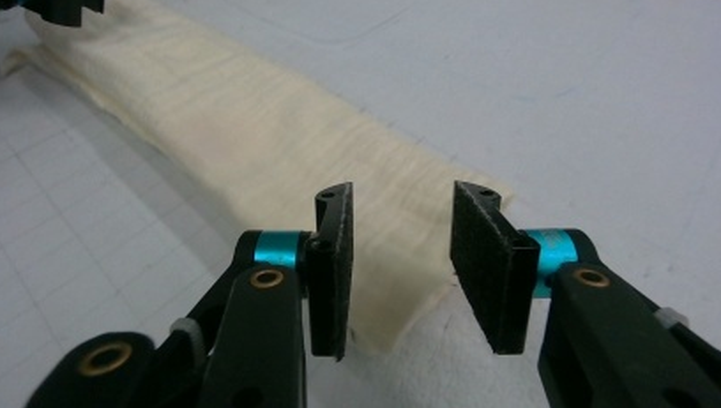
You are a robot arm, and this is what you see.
In this image, the depth of the surface at [654, 129] is roughly 191 mm.
Seen from the camera, the surface at [235, 186] lies at a depth of 173 mm.
In camera coordinates, the surface at [550, 179] has a depth of 174 mm.
The distance between the lens and the surface at [363, 377] is 126 mm.
The depth at the surface at [73, 260] is 159 mm.
The z-distance from the camera to the surface at [716, 331] is 129 mm.
Looking through the camera, the surface at [52, 260] is about 159 mm away.
